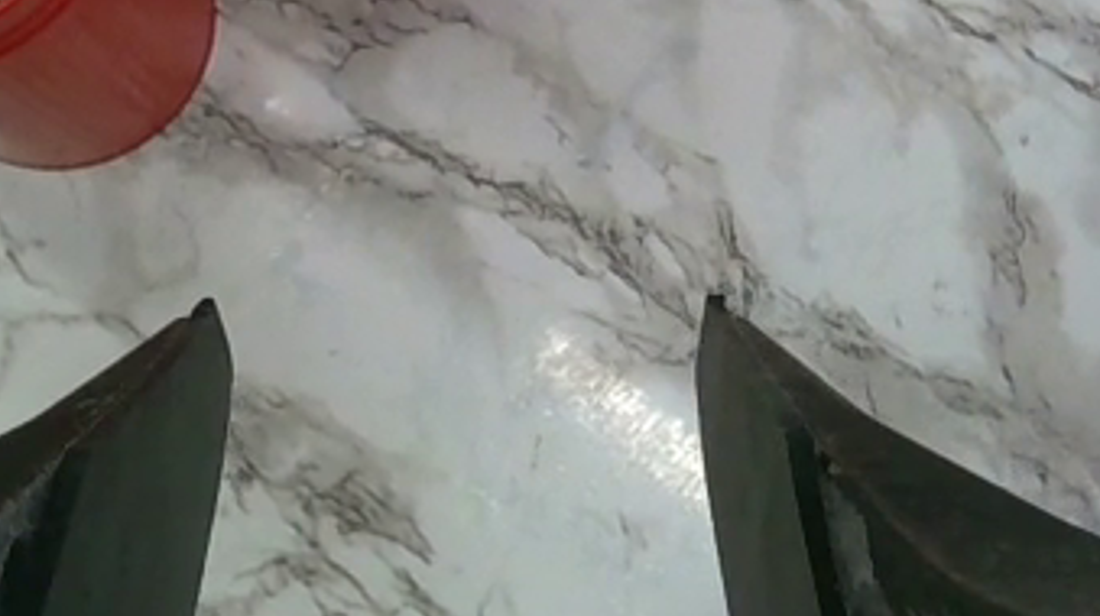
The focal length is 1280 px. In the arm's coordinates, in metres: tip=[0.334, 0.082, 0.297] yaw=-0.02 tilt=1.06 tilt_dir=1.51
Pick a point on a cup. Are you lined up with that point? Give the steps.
Cup: at (89, 53)
Going straight down, the gripper lands at: (437, 400)
Offset right in the picture ≈ -0.093 m
Offset up in the picture ≈ 0.090 m
Picture right, in the arm's axes = (cos(yaw), sin(yaw)) = (cos(-0.02), sin(-0.02)) = (1.000, -0.020)
Picture up, in the arm's axes = (-sin(yaw), cos(yaw)) = (0.020, 1.000)
Move = offset right × picture right + offset up × picture up = -0.093 × (1.000, -0.020) + 0.090 × (0.020, 1.000) = (-0.091, 0.092) m
New position = tip + move = (0.334, 0.082) + (-0.091, 0.092) = (0.243, 0.174) m
Length of the move = √((-0.091)² + 0.092²) = 0.129 m
Lined up (within 0.02 m)? 0.129 ≥ 0.02, so no
